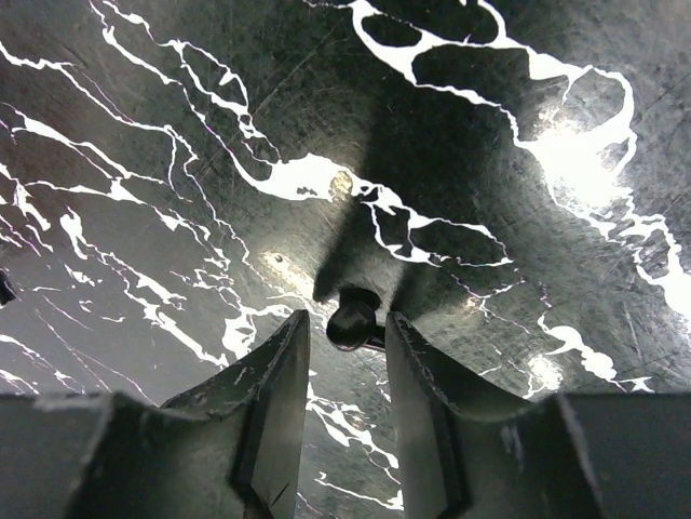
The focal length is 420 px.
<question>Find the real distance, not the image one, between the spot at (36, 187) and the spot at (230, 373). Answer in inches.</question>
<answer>5.0</answer>
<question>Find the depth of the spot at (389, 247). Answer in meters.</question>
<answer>0.135</answer>
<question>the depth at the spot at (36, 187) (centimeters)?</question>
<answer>16.0</answer>
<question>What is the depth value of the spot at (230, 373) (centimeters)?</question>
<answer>9.2</answer>
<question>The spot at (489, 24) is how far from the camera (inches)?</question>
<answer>3.8</answer>
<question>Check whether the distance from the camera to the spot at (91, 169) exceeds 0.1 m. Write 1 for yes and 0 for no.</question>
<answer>1</answer>
